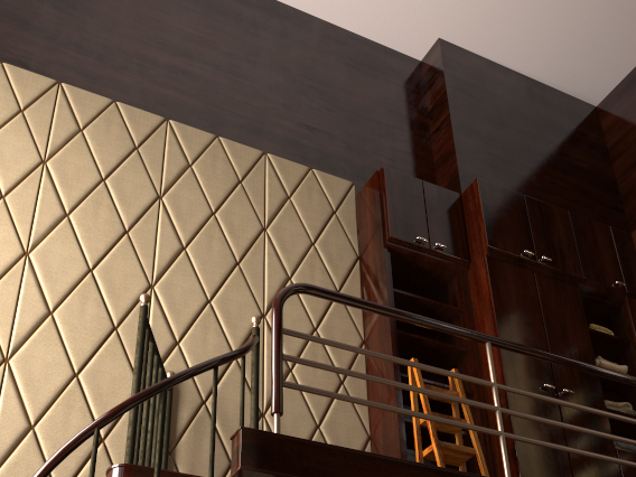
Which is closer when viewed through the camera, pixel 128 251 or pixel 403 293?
pixel 128 251

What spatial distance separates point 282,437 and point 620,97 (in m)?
5.00

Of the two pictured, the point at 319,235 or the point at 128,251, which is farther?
the point at 319,235

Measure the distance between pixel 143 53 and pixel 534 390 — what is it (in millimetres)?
2989

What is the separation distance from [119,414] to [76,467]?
982 millimetres

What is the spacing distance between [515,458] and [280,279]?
1572mm

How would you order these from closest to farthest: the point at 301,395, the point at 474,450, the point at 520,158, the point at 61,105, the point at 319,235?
the point at 474,450
the point at 301,395
the point at 61,105
the point at 319,235
the point at 520,158

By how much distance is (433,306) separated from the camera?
5.55m

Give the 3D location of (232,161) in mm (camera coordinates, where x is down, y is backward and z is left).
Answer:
(-436, -5764, 485)

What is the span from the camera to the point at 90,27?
19.4ft

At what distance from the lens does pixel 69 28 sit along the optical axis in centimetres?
582

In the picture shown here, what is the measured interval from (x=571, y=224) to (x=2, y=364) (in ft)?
11.5

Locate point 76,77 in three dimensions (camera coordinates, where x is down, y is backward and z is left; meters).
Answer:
(-0.88, -5.62, 1.32)

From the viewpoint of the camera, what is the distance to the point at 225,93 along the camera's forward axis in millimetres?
6128

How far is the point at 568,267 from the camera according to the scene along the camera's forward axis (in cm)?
589

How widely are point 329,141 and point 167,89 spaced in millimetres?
1067

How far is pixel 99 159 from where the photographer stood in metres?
5.30

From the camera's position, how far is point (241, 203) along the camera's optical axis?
221 inches

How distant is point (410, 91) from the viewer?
7084 mm

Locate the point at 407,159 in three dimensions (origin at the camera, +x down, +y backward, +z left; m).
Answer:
(-0.52, -6.60, -0.59)

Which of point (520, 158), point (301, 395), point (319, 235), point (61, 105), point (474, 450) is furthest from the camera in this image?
point (520, 158)

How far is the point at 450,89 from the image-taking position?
6.89 metres

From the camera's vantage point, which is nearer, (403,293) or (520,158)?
(403,293)
